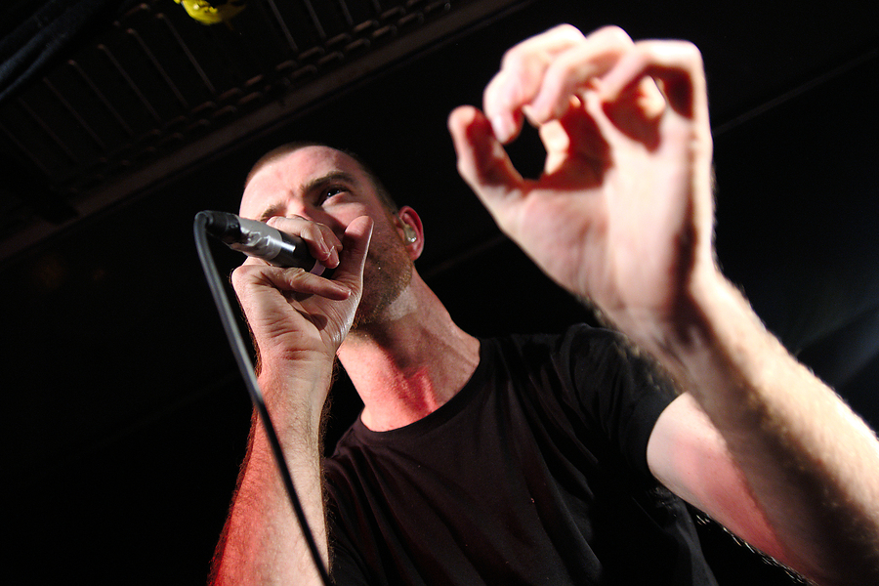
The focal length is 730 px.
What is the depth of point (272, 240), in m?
0.580
